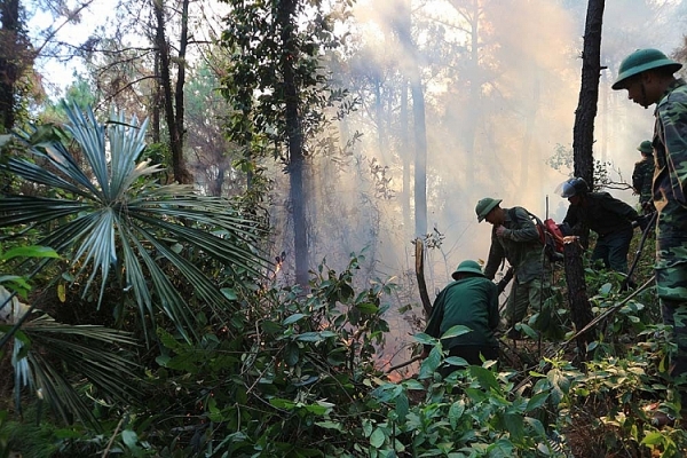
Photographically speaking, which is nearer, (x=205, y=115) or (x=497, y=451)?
(x=497, y=451)

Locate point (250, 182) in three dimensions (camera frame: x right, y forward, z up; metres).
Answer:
(-1.81, 9.44, 0.90)

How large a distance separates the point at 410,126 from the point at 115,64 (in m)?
22.3

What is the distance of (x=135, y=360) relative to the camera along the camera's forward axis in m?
2.62

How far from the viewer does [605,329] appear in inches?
125

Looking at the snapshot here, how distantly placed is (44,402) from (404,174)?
1085 inches

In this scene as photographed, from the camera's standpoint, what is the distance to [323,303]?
10.0ft

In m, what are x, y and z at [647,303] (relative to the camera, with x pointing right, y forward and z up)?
(2.20, 3.52, -0.54)

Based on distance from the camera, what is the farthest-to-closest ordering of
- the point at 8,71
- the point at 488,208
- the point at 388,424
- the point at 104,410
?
1. the point at 8,71
2. the point at 488,208
3. the point at 104,410
4. the point at 388,424

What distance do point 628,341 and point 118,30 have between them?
8.43 m

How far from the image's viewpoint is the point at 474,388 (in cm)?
188

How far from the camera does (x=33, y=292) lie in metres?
2.69

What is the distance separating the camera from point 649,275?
5.71 metres

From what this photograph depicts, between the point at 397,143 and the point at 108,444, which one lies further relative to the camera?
the point at 397,143

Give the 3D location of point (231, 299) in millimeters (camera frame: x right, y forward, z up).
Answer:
(-598, 2605, -377)

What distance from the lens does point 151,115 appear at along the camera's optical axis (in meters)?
9.29

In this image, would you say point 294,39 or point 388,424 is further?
point 294,39

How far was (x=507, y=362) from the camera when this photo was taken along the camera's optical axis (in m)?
3.87

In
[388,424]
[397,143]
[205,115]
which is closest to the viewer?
[388,424]

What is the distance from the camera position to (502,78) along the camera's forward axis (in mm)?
31078

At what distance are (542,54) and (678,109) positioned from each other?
1228 inches

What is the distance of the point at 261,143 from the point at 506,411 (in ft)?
26.0

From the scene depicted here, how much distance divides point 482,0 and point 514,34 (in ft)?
14.5
